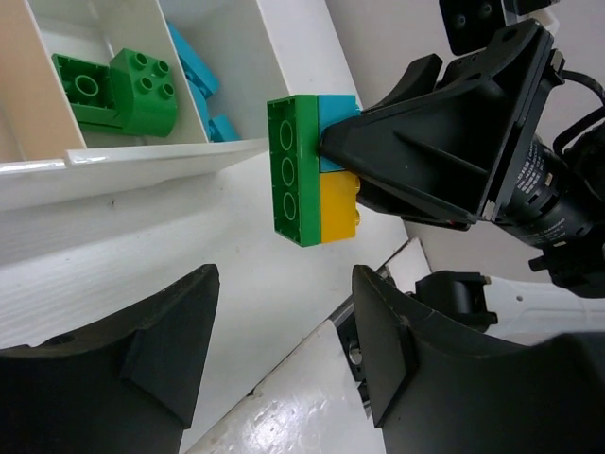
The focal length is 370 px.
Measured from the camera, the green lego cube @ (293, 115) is 15.4 centimeters away.
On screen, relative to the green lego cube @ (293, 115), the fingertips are lower.
